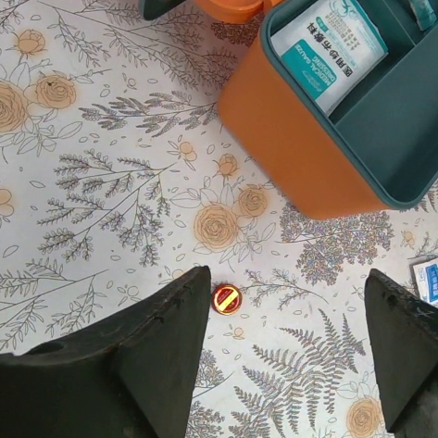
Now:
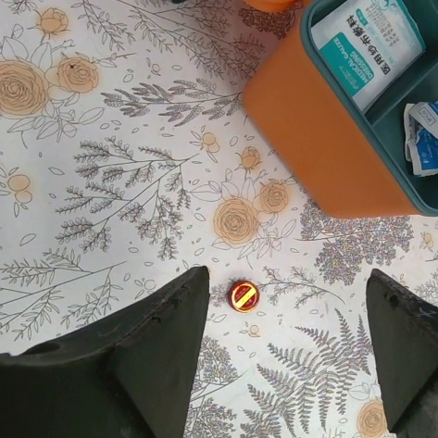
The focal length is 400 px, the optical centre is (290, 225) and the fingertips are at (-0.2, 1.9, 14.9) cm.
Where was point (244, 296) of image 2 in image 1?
[226, 299]
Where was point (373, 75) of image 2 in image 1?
[336, 78]
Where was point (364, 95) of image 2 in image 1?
[327, 97]
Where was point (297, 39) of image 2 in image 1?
[259, 47]
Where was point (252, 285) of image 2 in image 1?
[234, 288]
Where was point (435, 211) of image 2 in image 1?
[402, 204]
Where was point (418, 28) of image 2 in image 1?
[378, 32]
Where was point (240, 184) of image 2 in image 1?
[218, 190]
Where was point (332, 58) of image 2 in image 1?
[295, 64]
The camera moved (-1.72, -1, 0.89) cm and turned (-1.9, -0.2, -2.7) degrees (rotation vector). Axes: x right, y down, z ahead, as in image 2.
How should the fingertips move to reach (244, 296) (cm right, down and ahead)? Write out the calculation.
Same point in image 1: (226, 299)
Lens distortion: small
Without the rotation = (226, 299) rotated by (1.9, 0.2, 2.7) degrees = (225, 282)
Shift in x = 225 - 244 = -19 px
Pixels from centre = 225 - 290 = -65 px
Depth = (focal length × move right - pixels from centre × move ahead) / shift = (400 × (-1.72) - (-65) × 0.89) / (-19) = (-688 - (-57.85)) / (-19) = -630.15 / (-19) = 33.2 cm
Right of the camera = (x - centre x) × depth / focal length = (244 - 290) × 33.2 / 400 = -3.8 cm
Down from the camera = (y - centre y) × depth / focal length = (296 - 225) × 33.2 / 400 = 5.9 cm
From the fingertips = (right, down, depth) - fingertips = (-3.8, 5.9, 33.2) - (-0.2, 1.9, 14.9) = (-3.6, 4.0, 18.3) cm
Between the fingers? no
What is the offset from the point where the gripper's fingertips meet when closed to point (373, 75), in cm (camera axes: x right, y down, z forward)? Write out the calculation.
Same point in image 1: (336, 78)
Lens distortion: small
Without the rotation = (336, 78) rotated by (1.9, 0.2, 2.7) degrees = (345, 65)
Shift in x = 345 - 373 = -28 px
Pixels from centre = 345 - 290 = 55 px
Depth = (focal length × move right - pixels from centre × move ahead) / shift = (400 × (-1.72) - 55 × 0.89) / (-28) = (-688 - 48.95) / (-28) = -736.95 / (-28) = 26.3 cm
Right of the camera = (x - centre x) × depth / focal length = (373 - 290) × 26.3 / 400 = 5.5 cm
Down from the camera = (y - centre y) × depth / focal length = (75 - 225) × 26.3 / 400 = -9.9 cm
From the fingertips = (right, down, depth) - fingertips = (5.5, -9.9, 26.3) - (-0.2, 1.9, 14.9) = (5.7, -11.8, 11.4) cm
Between the fingers? no
